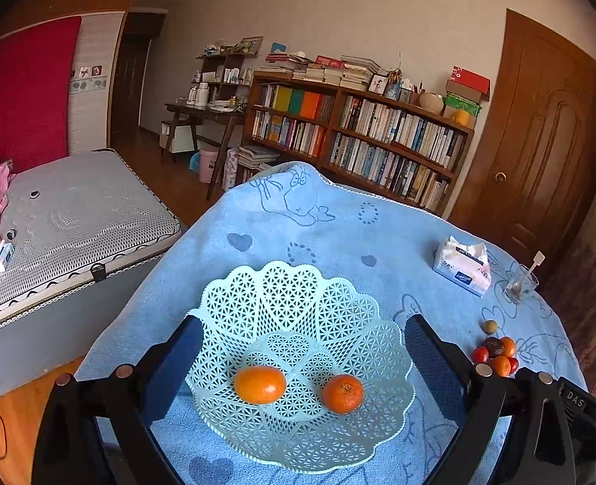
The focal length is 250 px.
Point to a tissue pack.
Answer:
(462,266)

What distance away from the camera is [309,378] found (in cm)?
22.8

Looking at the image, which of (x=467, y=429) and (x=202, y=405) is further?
(x=202, y=405)

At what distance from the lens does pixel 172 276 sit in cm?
25.2

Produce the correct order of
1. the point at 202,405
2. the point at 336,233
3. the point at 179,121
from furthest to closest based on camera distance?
the point at 179,121, the point at 336,233, the point at 202,405

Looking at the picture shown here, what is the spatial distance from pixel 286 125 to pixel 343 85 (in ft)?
1.901

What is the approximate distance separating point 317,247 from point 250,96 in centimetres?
185.9

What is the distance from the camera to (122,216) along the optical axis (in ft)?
3.106

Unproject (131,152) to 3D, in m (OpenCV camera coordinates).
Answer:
(-2.288, -1.246, 2.755)

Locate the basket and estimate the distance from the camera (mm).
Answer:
[296,307], 286 mm

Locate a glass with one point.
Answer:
(522, 284)

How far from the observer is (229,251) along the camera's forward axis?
296mm

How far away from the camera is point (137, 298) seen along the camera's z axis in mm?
214

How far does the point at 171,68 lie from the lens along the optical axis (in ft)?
9.631

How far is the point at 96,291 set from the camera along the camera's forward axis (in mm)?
703

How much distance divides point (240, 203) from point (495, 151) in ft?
4.866

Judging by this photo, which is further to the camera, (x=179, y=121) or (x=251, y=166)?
(x=179, y=121)

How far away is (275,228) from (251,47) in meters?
2.401

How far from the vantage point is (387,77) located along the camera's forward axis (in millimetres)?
1178

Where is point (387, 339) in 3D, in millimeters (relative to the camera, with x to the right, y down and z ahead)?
(97, 105, 247)
